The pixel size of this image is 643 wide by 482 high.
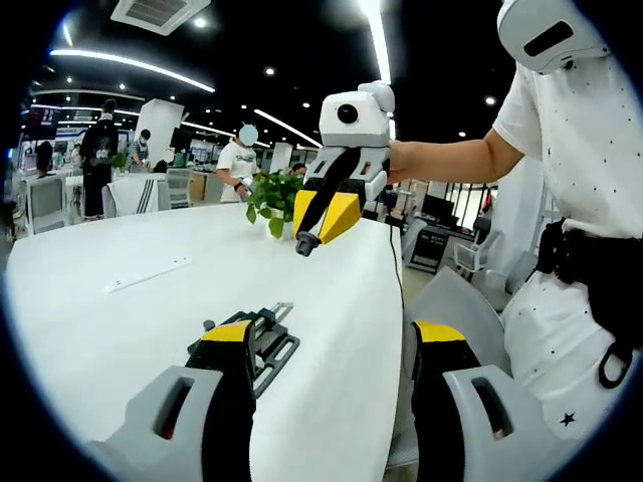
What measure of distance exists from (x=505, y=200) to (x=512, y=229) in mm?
456

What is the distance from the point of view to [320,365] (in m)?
0.30

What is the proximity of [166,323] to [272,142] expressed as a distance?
20.370 ft

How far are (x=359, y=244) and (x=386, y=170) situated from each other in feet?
2.84

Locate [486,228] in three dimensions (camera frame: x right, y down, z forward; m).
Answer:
(2.064, -0.075, 2.267)

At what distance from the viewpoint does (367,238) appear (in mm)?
1242

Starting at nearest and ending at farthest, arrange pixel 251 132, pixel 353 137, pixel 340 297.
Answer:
pixel 353 137 < pixel 340 297 < pixel 251 132

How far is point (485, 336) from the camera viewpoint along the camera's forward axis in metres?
0.24

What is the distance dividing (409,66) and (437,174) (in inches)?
120.43

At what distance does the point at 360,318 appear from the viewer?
1.491 ft

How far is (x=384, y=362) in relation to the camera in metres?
0.33

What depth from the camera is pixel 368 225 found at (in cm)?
166.8

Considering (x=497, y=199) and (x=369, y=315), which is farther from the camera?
(x=497, y=199)

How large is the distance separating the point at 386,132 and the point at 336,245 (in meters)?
0.78

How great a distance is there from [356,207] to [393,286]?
0.55m

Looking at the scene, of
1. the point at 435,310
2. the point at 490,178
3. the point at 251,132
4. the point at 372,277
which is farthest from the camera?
the point at 251,132

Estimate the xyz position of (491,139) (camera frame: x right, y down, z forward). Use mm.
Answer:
(295, -174, 278)

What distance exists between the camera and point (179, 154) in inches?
116.01

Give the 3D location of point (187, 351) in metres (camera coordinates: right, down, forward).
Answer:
(-0.223, 0.184, 0.239)

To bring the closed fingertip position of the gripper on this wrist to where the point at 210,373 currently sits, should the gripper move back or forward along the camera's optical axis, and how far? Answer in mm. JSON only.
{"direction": "back", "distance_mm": 61}

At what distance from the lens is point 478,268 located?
1.87 m

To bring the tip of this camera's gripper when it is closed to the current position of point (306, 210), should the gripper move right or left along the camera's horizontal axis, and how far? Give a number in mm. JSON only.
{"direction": "left", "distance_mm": 24}

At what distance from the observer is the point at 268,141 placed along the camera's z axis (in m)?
5.55

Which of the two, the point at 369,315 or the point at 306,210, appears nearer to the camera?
the point at 306,210

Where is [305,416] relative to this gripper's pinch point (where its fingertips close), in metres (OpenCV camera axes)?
(-0.035, 0.177, 0.084)

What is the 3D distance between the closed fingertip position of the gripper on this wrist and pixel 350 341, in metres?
0.30

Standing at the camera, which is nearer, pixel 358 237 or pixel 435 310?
pixel 435 310
